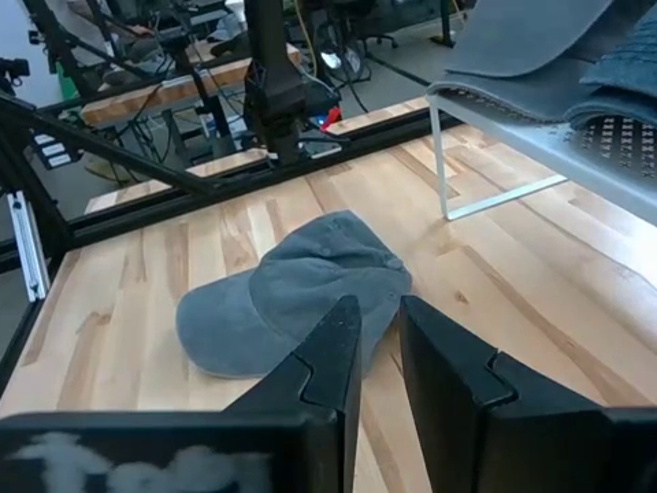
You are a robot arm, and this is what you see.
how far away is point (267, 359) from point (378, 415)
(A) 377 millimeters
(B) 199 millimeters
(C) 55 millimeters
(D) 105 millimeters
=> D
how far away is point (159, 103) from point (336, 274)
(A) 3102 millimeters
(B) 1415 millimeters
(C) 646 millimeters
=> B
how far away is point (420, 100) from point (527, 147)
(A) 256 millimeters
(B) 383 millimeters
(C) 571 millimeters
=> C
Which is closer: point (424, 165), point (267, 359)?
(A) point (424, 165)
(B) point (267, 359)
=> B
What's the depth of point (159, 103) in this frame?
(A) 2807 millimeters
(B) 5052 millimeters
(C) 1560 millimeters
=> C
Does point (527, 147) or point (336, 274) sit farther from the camera?
(A) point (336, 274)
(B) point (527, 147)
=> A
Is point (420, 100) at a shallower depth than point (378, 415)?
(A) Yes
(B) No
=> B
